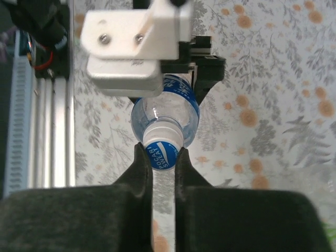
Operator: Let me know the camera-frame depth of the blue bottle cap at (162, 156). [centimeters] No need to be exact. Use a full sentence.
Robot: The blue bottle cap at (162, 156) has a depth from the camera of 12 centimetres.
